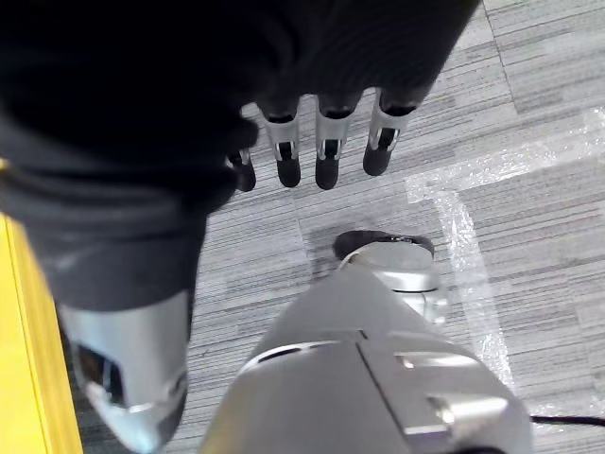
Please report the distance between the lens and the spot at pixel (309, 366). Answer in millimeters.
110

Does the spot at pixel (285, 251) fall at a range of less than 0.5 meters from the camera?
no

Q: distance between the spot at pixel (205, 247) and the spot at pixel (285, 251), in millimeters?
179

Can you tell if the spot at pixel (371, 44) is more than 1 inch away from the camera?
yes

